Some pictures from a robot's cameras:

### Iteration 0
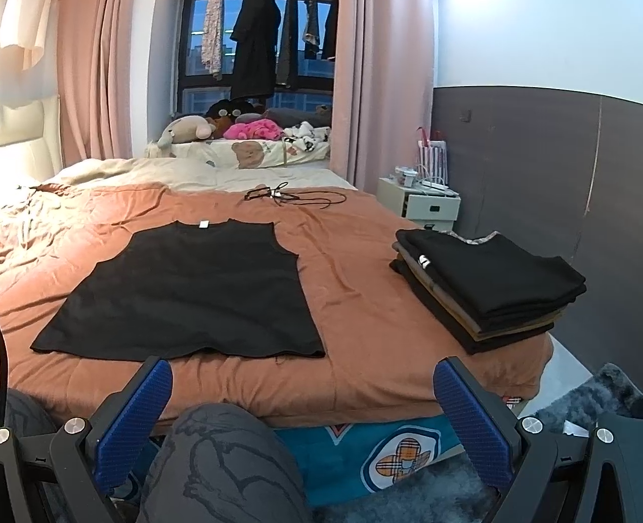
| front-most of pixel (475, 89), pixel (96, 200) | pixel (96, 200) |
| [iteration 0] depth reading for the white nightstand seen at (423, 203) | 1.80 metres |

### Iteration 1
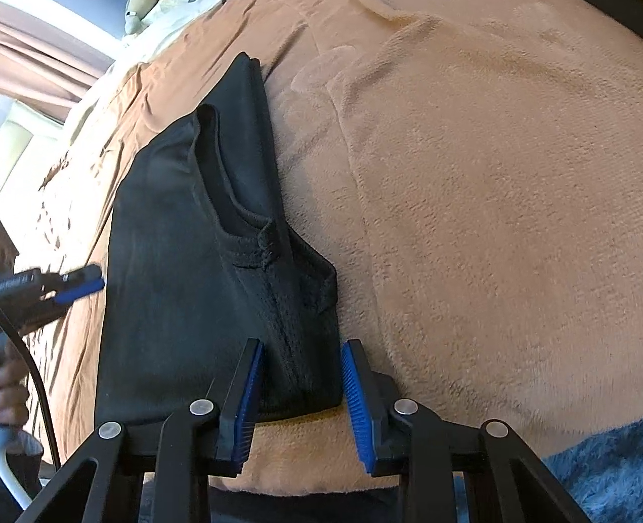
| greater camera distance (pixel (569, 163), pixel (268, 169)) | pixel (268, 169) |
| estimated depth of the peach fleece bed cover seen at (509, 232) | 0.12 metres |
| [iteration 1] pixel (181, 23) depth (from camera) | 0.83 metres |
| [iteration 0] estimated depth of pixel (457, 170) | 1.88 metres |
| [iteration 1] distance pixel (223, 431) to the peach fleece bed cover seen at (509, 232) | 0.13 metres |
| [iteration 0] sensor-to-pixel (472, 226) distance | 1.81 metres |
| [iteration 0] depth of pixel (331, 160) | 1.95 metres |
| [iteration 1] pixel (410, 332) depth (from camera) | 0.12 metres |
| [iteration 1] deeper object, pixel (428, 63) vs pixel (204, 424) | pixel (428, 63) |
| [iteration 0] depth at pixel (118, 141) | 1.56 metres |
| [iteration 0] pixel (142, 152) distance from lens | 1.71 metres |
